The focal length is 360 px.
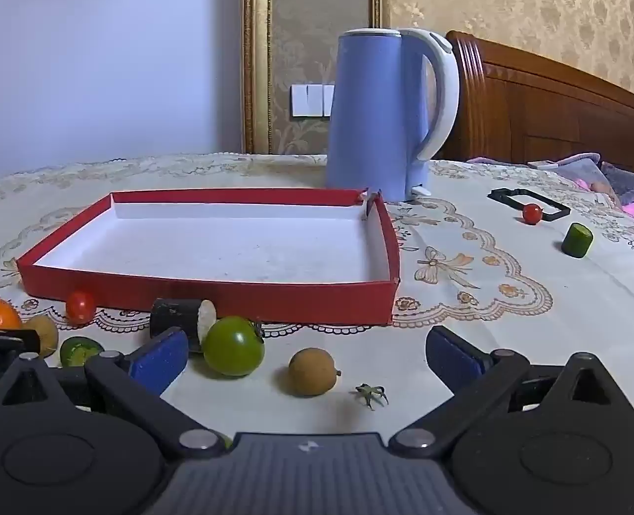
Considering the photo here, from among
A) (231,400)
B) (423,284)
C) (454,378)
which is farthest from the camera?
(423,284)

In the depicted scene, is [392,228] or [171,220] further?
[171,220]

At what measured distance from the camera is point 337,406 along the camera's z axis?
188 mm

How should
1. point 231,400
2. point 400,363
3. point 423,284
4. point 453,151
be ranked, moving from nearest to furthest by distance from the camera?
point 231,400 < point 400,363 < point 423,284 < point 453,151

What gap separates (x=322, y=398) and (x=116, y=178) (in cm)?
56.5

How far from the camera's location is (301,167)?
2.081 feet

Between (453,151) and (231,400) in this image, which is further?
(453,151)

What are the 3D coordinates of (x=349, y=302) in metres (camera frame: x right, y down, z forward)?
(0.021, 0.029, 0.241)

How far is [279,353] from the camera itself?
0.738 feet

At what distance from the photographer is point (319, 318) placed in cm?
24.7

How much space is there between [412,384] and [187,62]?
3.380 ft

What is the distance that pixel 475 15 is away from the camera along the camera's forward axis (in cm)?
97.7

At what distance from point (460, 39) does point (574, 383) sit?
121.0 cm

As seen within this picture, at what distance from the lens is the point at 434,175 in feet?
2.04

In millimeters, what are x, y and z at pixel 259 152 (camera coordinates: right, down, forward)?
(-155, -283, 968)

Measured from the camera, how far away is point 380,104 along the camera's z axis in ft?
1.43

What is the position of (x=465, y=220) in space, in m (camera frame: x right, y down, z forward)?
(0.184, -0.044, 0.430)

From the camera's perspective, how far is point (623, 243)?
0.38 metres

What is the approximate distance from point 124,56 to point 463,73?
1.02m

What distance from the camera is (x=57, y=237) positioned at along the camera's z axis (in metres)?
0.30

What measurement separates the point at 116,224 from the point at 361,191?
291 mm

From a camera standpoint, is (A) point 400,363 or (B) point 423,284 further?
(B) point 423,284

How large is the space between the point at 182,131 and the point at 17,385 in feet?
3.44
